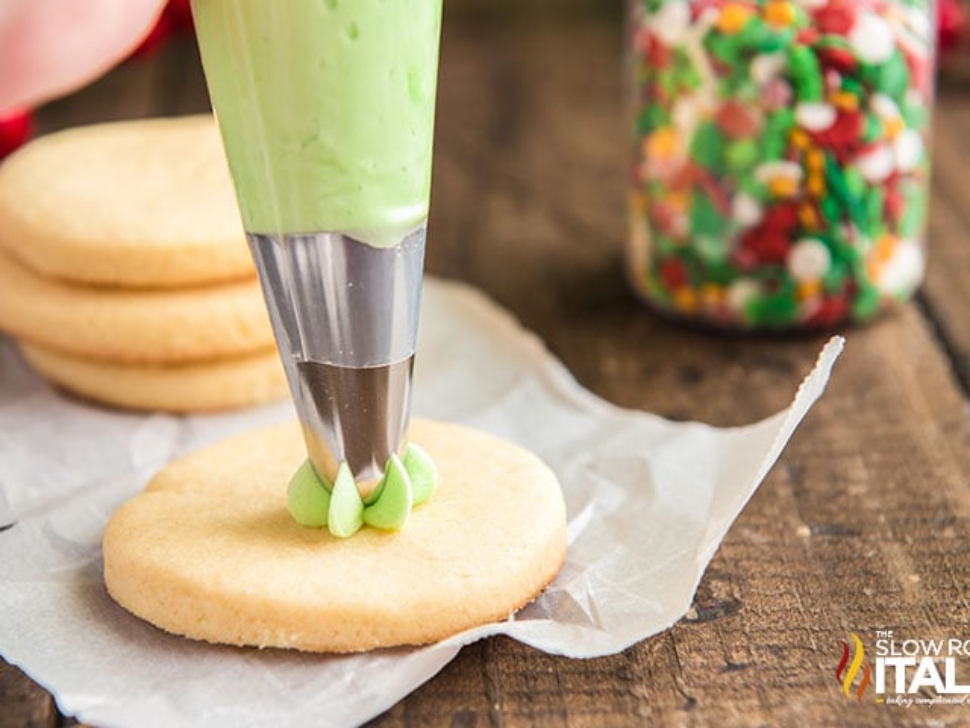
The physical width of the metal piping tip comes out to 19 millimeters.
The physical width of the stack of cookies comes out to 57 millimeters.
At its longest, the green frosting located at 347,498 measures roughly 21 millimeters.
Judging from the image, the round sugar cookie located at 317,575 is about 63 millimeters long.
